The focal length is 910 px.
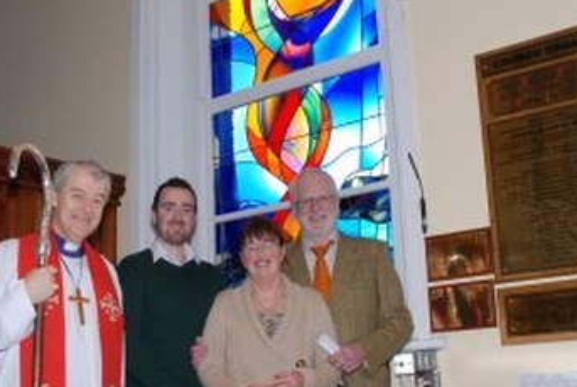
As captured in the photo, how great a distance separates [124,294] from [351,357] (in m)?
0.85

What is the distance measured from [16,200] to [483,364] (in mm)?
2188

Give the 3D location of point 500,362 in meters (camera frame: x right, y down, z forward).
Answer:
(0.71, 0.57, 3.12)

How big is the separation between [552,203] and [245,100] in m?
1.80

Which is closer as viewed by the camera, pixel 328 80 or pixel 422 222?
pixel 422 222

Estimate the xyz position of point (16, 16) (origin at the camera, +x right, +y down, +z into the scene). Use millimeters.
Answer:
(-1654, -1078, 5409)

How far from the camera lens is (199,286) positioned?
320 cm

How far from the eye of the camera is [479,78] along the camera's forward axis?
3.36 metres

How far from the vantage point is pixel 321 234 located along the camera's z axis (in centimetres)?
320

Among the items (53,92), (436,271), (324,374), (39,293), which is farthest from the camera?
(53,92)

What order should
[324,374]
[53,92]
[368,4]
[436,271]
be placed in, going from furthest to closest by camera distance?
[53,92] → [368,4] → [436,271] → [324,374]

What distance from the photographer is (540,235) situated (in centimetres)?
310

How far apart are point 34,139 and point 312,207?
2.45m

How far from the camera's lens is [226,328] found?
2.87 m

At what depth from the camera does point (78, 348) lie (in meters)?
2.60

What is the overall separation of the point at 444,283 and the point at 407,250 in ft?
0.69

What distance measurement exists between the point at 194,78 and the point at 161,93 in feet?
0.81

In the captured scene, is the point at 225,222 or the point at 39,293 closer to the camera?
the point at 39,293

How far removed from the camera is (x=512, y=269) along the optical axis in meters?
3.15

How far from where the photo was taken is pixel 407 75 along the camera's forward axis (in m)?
3.57

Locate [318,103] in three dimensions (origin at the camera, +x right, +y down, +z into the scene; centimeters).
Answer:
(13, -41, 417)

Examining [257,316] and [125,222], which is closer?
[257,316]

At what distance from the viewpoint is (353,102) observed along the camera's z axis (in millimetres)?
4017
